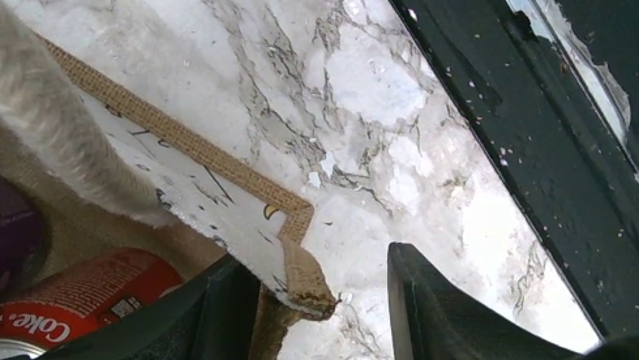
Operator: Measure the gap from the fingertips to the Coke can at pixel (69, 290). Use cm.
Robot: 9.7 cm
